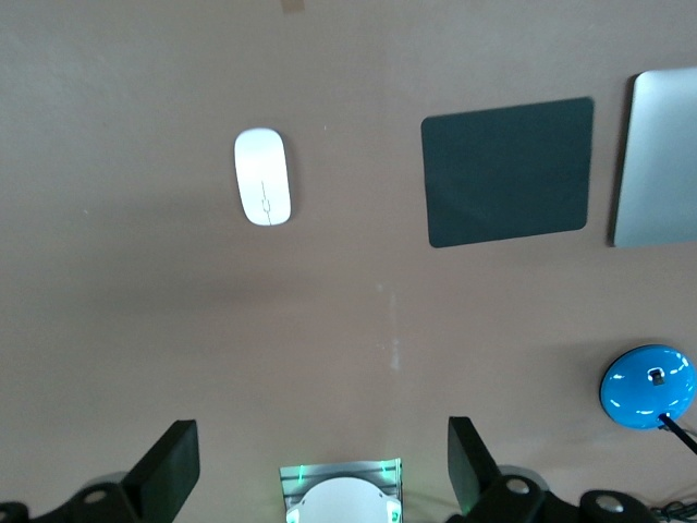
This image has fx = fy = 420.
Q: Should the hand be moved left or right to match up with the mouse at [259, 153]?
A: left
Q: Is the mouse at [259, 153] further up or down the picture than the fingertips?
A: up
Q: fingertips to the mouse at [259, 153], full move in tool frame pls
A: left by 9.7 centimetres, up by 16.4 centimetres, forward by 33.9 centimetres
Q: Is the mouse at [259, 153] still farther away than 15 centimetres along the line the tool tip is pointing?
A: yep
